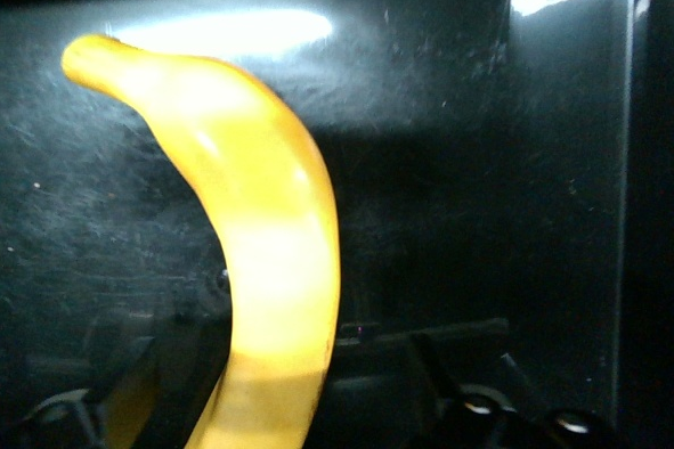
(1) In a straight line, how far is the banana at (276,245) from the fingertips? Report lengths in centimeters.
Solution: Around 5.8 centimeters to the banana at (276,245).
